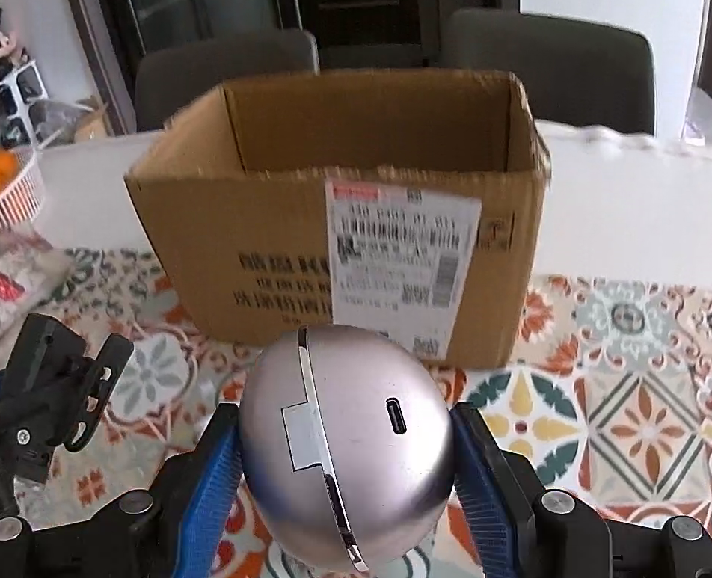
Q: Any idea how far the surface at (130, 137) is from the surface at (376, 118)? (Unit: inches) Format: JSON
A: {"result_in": 21.7}
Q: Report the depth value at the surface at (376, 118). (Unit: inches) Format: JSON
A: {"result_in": 13.2}
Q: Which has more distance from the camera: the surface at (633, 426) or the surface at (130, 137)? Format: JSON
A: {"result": "surface at (130, 137)"}
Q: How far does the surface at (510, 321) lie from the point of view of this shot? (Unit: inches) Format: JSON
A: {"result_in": 10.3}
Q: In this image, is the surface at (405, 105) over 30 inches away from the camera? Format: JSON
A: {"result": false}
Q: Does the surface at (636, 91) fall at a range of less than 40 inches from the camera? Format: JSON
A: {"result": true}
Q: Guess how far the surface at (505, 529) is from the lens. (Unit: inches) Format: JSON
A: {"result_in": 2.7}
